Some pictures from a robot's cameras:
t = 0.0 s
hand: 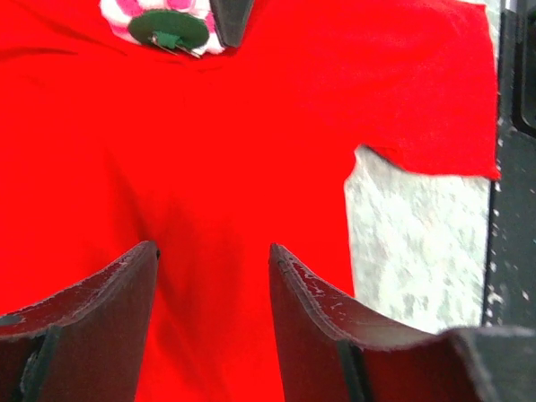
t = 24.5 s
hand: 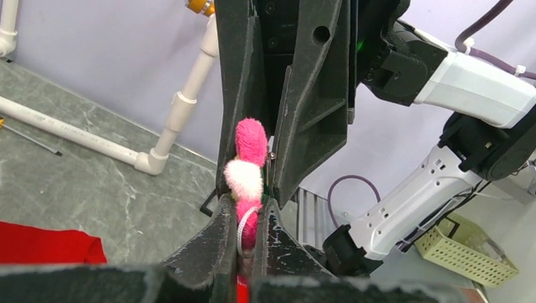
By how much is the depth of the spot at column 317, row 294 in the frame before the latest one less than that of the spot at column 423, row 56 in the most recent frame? 21.1 cm
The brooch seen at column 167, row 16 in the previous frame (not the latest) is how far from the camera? approx. 19.0 cm
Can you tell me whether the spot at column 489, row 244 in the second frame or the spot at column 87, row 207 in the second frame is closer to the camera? the spot at column 87, row 207 in the second frame
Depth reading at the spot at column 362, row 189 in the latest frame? approx. 87.4 cm
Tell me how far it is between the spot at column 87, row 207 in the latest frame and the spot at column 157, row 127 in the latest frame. approx. 31.1 cm
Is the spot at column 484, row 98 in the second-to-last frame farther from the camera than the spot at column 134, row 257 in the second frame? no
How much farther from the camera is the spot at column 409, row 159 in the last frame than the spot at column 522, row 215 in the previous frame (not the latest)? 52.1 cm
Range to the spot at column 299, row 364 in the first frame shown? approx. 8.4 cm
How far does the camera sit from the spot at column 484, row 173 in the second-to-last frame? approx. 29.9 cm
